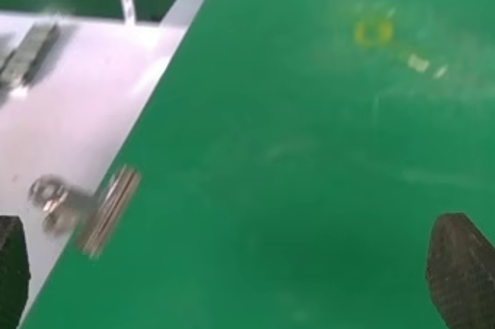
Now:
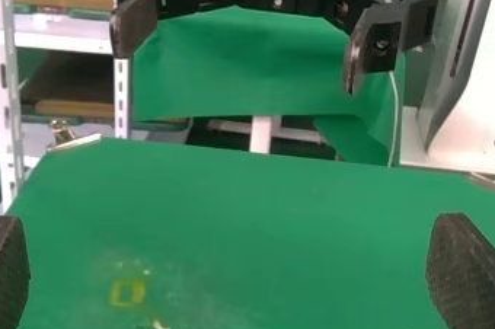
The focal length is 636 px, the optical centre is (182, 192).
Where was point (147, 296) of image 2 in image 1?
[396, 35]
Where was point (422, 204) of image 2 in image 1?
out of view
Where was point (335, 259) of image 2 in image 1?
out of view
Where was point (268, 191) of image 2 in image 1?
out of view
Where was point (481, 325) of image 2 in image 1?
on the gripper
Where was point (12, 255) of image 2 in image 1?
on the gripper
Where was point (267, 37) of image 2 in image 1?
out of view
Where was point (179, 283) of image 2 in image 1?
[430, 22]
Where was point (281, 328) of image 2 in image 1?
out of view
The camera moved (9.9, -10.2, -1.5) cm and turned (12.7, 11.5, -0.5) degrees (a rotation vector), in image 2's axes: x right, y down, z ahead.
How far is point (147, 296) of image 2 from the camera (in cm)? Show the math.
In image 1: (396, 35)
Lens distortion: small
Without the rotation = (396, 35) rotated by (-12.7, -11.5, 0.5) degrees = (257, 184)
Parallax in y = 184 − 296 = -112 px
Pixels from centre = 184 − 192 = -8 px
Depth = (focal length × move down − pixels from centre × move ahead) / parallax = (636 × (-10.2) − (-8) × (-1.5)) / (-112) = (-6487.2 − 12) / (-112) = -6499.2 / (-112) = 58.0 cm
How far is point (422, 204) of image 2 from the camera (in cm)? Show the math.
In image 1: out of view, so can't triangulate
Estimated depth ≈ 72.4 cm
